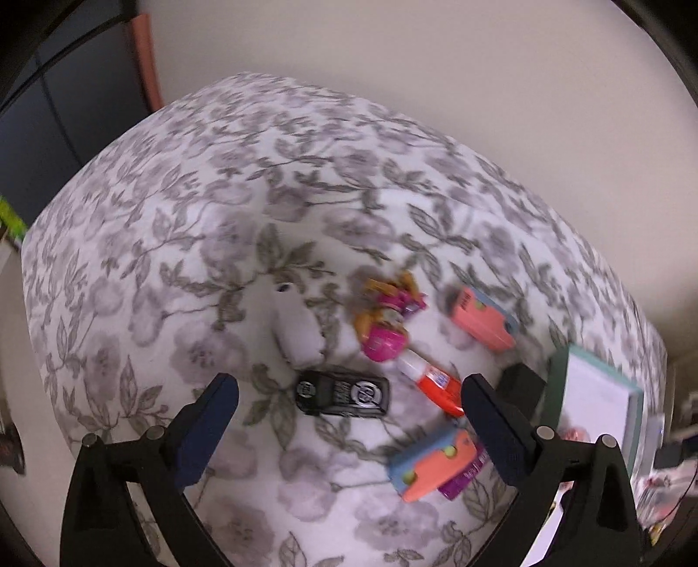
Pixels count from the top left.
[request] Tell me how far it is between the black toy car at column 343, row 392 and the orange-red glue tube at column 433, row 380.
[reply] About 72 mm.
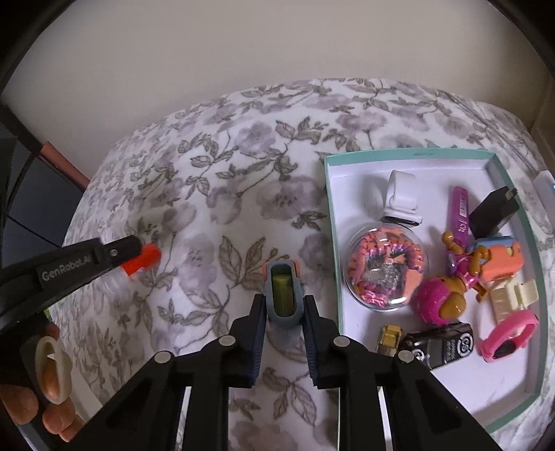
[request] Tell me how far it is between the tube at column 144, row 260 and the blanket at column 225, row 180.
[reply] About 162 mm.
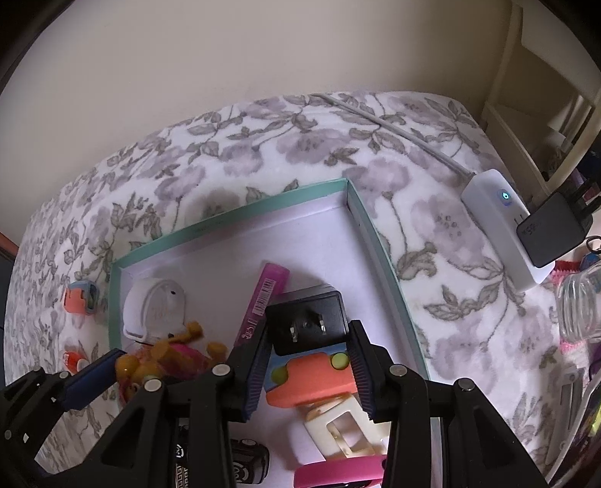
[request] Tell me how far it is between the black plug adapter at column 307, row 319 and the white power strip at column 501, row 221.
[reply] About 184 mm.
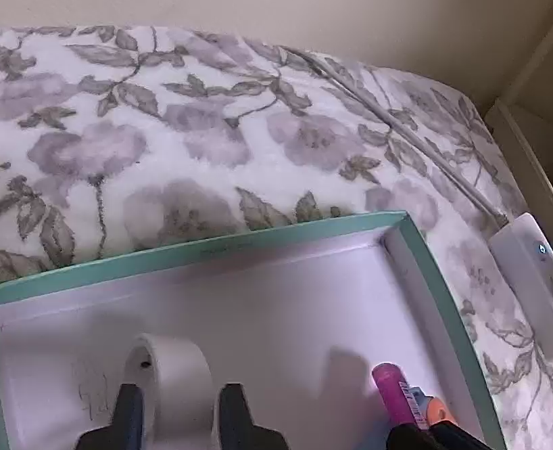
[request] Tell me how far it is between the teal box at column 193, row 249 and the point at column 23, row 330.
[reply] About 88 mm.
